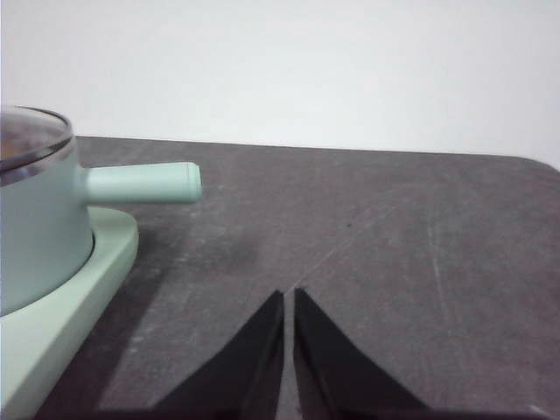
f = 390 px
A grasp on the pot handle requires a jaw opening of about 2.8 centimetres.
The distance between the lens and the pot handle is 28.0 centimetres.
